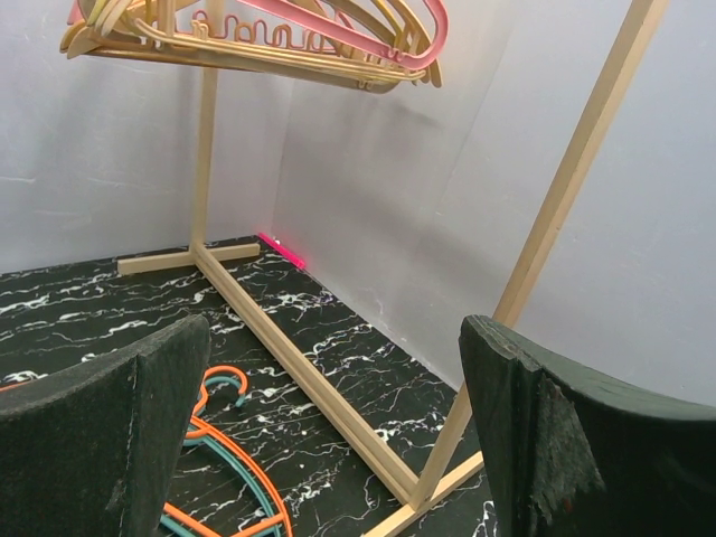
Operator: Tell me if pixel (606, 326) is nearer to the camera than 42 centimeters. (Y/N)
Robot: N
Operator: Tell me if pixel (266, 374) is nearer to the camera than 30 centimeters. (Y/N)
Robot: N
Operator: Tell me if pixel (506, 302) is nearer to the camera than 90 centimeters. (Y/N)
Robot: Y
